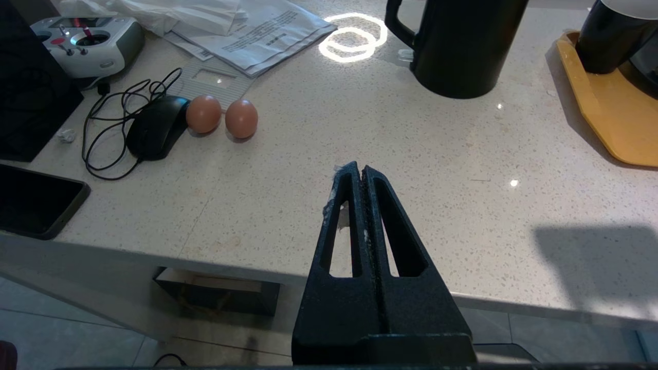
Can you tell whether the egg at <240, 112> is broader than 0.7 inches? Yes.
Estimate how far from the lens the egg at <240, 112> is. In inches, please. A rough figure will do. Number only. 18
